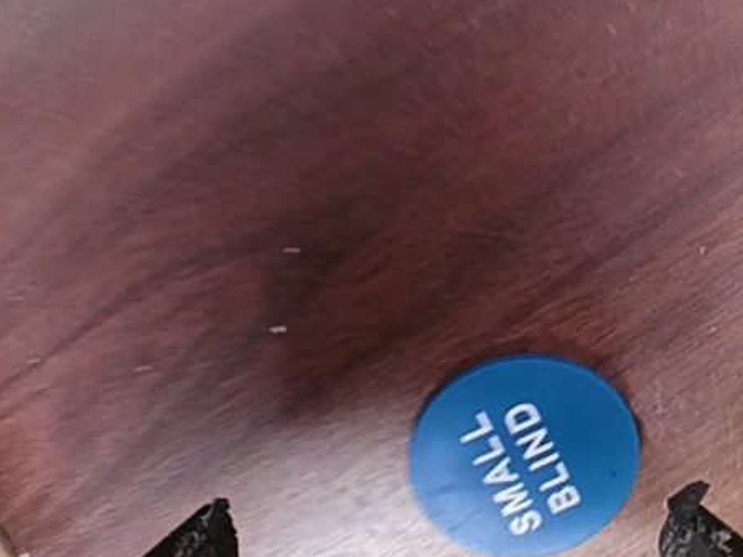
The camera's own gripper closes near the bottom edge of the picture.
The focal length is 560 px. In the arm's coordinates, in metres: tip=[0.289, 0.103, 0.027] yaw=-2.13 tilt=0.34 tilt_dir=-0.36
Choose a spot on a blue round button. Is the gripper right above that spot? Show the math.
Blue round button: at (524, 454)
Where the gripper would land: (454, 492)
Error right in the picture ≈ 0.014 m
Error up in the picture ≈ 0.009 m
Picture right, in the arm's axes = (cos(yaw), sin(yaw)) = (cos(-2.13), sin(-2.13)) = (-0.531, -0.848)
Picture up, in the arm's axes = (-sin(yaw), cos(yaw)) = (0.848, -0.531)
Move = error right × picture right + error up × picture up = 0.014 × (-0.531, -0.848) + 0.009 × (0.848, -0.531) = (0.000, -0.017) m
Target = tip + move = (0.289, 0.103) + (0.000, -0.017) = (0.289, 0.086) m
Length of the move = √(0.000² + (-0.017)²) = 0.017 m
Lined up (within 0.02 m)? 0.017 < 0.02, so yes
